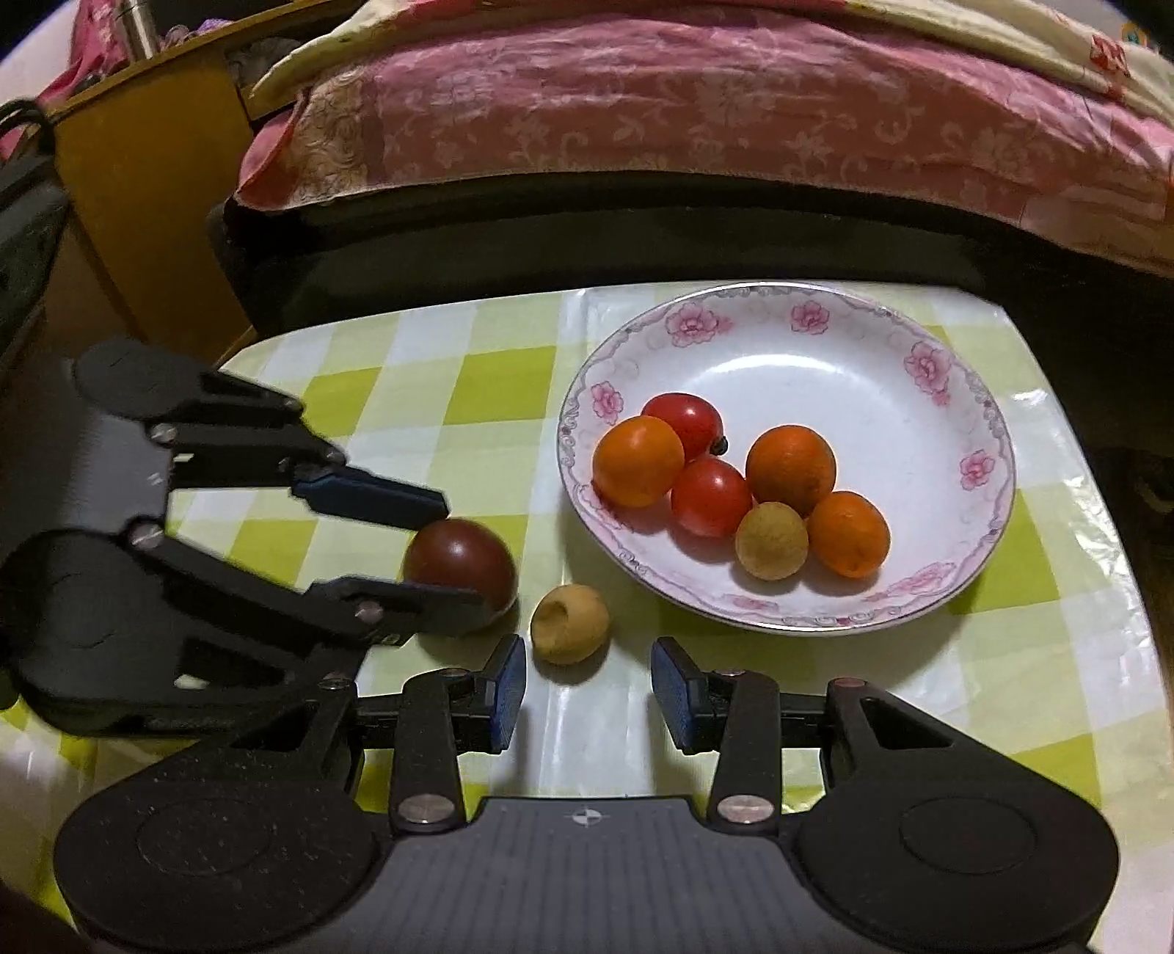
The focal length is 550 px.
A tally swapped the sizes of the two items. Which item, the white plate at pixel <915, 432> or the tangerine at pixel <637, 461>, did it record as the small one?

the white plate

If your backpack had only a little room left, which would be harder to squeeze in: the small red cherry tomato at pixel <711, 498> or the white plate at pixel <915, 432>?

the white plate

